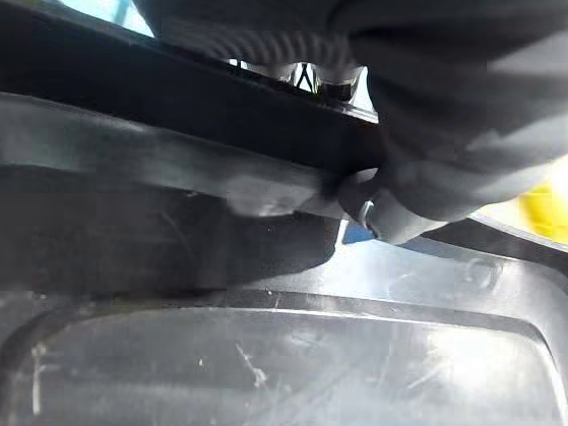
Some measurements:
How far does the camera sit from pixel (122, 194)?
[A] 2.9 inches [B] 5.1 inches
B

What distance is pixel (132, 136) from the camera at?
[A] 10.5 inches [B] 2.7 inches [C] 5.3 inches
C

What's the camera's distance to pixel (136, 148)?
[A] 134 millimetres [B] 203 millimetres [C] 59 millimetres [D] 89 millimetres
A

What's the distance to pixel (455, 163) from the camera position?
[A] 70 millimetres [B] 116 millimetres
A

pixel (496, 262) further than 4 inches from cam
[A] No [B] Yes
B

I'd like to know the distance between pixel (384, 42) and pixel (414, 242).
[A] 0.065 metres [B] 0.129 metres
B

